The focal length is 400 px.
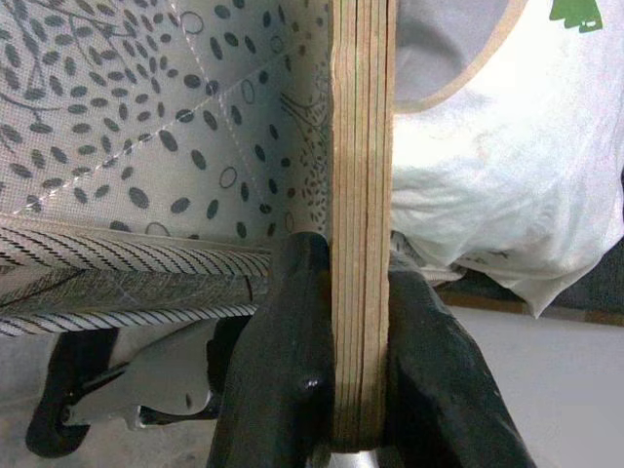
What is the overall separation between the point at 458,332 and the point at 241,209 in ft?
0.434

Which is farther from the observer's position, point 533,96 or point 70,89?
point 533,96

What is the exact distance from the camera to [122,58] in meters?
0.131

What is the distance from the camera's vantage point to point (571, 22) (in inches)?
9.68

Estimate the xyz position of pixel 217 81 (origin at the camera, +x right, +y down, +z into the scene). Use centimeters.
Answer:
(-4.2, -6.5, 16.7)

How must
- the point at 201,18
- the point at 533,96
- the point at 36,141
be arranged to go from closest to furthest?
the point at 36,141, the point at 201,18, the point at 533,96

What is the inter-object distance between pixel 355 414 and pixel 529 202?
26.1 centimetres

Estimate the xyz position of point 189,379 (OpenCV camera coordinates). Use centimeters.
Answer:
(-11.8, 13.3, 36.8)

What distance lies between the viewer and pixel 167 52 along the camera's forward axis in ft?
0.480

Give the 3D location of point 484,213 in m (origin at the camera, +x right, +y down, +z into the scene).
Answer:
(0.117, -0.016, 0.280)

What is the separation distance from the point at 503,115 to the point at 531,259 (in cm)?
16.0

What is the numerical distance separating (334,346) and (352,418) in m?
0.012

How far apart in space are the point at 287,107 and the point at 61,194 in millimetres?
123

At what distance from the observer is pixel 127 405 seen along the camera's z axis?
1.388ft

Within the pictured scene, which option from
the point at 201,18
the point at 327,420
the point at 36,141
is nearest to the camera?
the point at 327,420

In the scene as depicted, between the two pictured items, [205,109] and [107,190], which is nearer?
[107,190]

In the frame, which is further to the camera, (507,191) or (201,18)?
(507,191)

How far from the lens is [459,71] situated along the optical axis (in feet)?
0.823

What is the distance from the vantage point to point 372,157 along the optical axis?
67 millimetres

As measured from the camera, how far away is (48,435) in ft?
1.688

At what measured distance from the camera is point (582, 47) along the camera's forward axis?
0.248 m

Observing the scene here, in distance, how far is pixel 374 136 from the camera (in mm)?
68

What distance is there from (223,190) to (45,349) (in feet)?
1.628
